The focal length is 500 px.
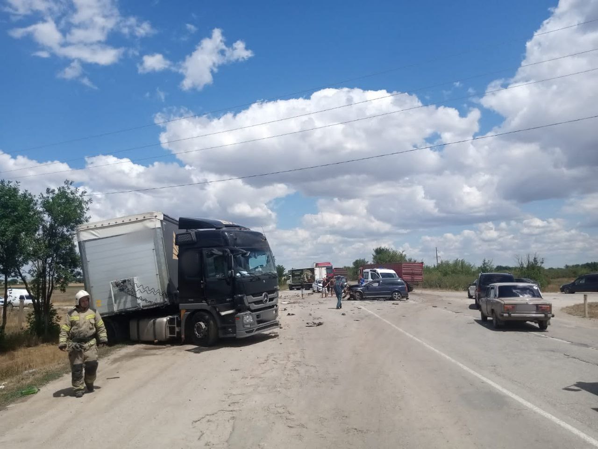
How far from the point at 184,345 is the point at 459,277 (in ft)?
177

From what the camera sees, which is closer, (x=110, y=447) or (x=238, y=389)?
(x=110, y=447)

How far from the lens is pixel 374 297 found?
3478 centimetres

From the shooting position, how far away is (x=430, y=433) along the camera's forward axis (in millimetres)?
5906

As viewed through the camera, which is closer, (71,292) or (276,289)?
(276,289)

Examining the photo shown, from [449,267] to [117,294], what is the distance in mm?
66998

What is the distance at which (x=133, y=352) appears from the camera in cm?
1390

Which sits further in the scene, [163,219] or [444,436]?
[163,219]

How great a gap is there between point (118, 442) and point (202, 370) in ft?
14.7

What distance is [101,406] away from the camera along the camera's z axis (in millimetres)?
7812

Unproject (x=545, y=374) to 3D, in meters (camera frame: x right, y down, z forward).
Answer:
(4.65, 2.83, 9.31)

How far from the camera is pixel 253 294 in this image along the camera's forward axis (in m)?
14.2

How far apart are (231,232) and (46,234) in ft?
32.3

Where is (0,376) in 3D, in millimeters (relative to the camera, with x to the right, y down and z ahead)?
(-7111, 3625, 11781)

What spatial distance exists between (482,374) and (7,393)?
29.3ft

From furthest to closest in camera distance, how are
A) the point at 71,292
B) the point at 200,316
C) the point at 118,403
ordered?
1. the point at 71,292
2. the point at 200,316
3. the point at 118,403

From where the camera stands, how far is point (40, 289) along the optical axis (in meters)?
20.3

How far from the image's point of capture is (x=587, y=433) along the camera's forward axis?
5.82 metres

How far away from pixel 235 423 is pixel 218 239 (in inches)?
316

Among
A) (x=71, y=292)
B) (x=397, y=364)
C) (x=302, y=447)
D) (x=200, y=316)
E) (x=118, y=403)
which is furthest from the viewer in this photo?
(x=71, y=292)

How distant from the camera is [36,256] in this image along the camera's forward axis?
62.6 ft

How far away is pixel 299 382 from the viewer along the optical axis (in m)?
8.94

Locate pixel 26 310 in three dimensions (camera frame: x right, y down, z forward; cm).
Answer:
(-2194, 697, 3991)
